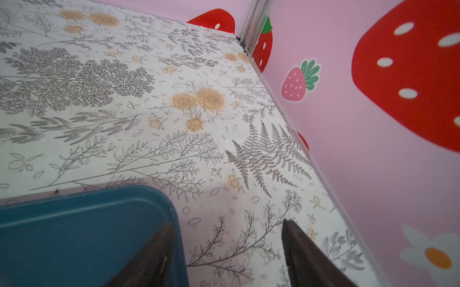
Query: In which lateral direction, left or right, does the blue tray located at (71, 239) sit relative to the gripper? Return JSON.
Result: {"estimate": "left"}
